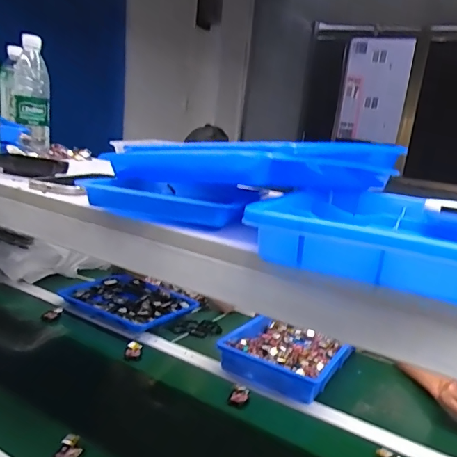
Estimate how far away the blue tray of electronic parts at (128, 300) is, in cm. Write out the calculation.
Opposite edges: (58, 291), (198, 306)
Actual span ≈ 40.5 cm
Span in the image = √((198 − 58)² + (306 − 291)²) = 141 px
Focal length ≈ 430 px
Depth = focal length × actual span ÷ span in the image = 430 × 40.5 ÷ 141 = 123.5 cm
